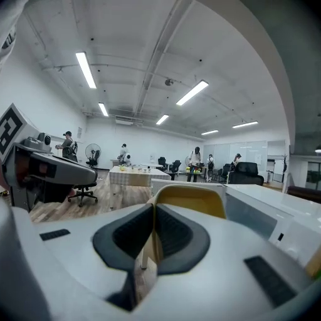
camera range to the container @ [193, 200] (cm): 15.6
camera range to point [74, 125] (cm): 296.9
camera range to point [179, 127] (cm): 560.9
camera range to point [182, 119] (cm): 516.1
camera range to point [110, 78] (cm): 200.9
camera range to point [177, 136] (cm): 560.1
